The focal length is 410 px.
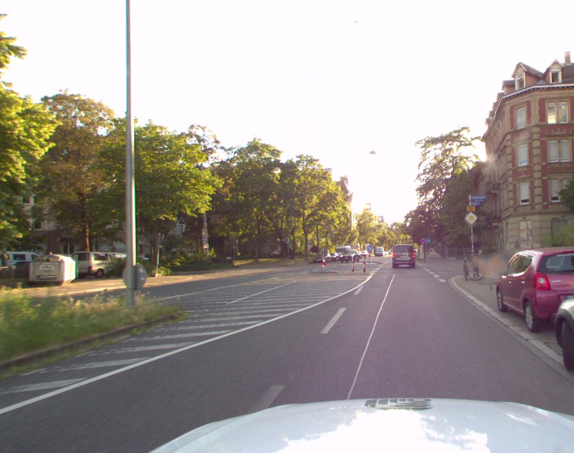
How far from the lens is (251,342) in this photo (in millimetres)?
6870

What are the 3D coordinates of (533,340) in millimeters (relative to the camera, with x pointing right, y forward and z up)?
(3935, 5712, -1812)

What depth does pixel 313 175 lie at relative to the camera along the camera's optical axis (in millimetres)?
53585

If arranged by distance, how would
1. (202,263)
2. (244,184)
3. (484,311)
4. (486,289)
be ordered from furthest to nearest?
(244,184)
(202,263)
(486,289)
(484,311)

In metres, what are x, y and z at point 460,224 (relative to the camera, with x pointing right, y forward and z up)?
(21.57, 46.92, 0.40)

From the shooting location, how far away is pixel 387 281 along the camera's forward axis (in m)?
17.8

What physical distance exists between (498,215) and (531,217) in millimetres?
10254

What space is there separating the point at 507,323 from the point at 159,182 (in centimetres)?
2889

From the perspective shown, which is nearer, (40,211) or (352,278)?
(352,278)

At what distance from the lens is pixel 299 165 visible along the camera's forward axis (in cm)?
5521

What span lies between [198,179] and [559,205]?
2986 cm

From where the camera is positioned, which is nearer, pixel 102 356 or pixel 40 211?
pixel 102 356

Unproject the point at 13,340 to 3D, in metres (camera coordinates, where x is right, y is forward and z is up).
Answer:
(-3.63, 6.78, -1.59)

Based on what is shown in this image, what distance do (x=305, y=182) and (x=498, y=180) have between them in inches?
989

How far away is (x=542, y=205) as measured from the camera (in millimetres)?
31965

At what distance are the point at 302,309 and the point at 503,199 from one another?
3606 centimetres

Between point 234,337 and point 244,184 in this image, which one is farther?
point 244,184

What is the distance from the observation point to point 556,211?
102ft

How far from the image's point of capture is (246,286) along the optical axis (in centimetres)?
1777

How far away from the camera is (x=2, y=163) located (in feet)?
77.5

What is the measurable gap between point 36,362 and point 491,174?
49.6 meters

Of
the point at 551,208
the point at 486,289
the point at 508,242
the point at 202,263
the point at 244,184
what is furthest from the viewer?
the point at 244,184

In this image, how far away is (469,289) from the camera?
13.2 m
